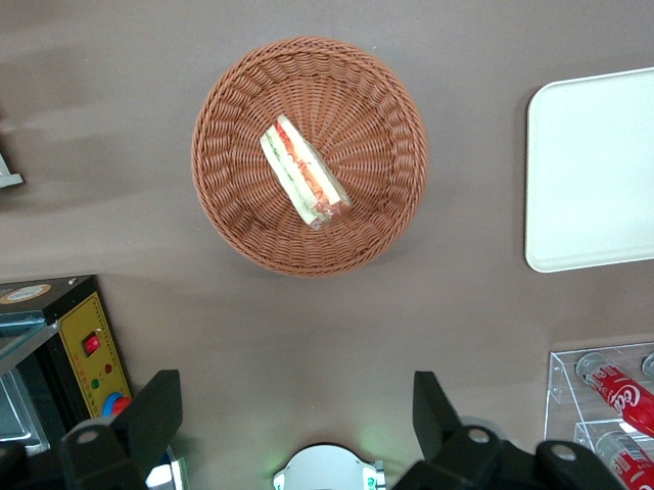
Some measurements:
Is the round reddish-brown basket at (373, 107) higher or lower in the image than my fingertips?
higher
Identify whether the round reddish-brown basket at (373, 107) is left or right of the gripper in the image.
right
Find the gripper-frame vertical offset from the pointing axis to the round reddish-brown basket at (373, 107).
up by 6.9 inches
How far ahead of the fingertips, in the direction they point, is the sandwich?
approximately 12.1 inches
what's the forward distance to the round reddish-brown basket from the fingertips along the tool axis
approximately 14.8 inches
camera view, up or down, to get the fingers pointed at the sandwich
up
